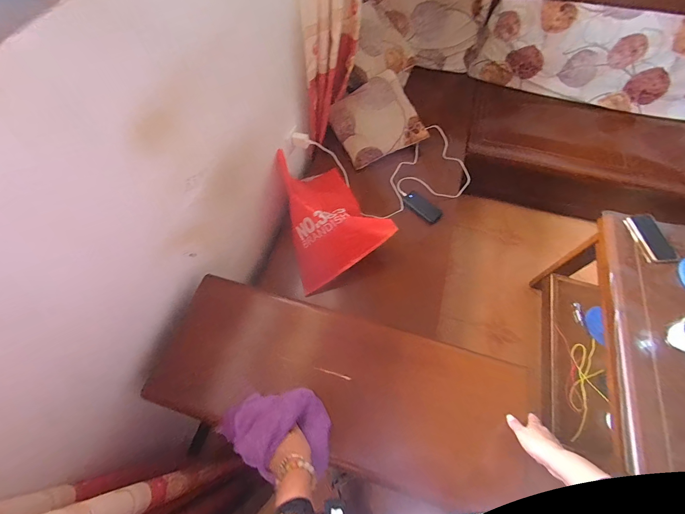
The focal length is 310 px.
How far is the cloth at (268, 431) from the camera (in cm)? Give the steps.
Opposite edges: (218, 429), (331, 429)
Actual size ≈ 20.8 cm
Size in the image = 331 − 218 = 113 px
Distance from the camera = focal length × actual size ÷ size in the image = 310 × 20.8 ÷ 113 = 57.1 cm
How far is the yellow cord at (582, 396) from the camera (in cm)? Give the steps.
Opposite edges: (572, 345), (578, 439)
Actual size ≈ 31.4 cm
Size in the image = √((578 − 572)² + (439 − 345)²) = 94 px
Distance from the camera = focal length × actual size ÷ size in the image = 310 × 31.4 ÷ 94 = 103.6 cm
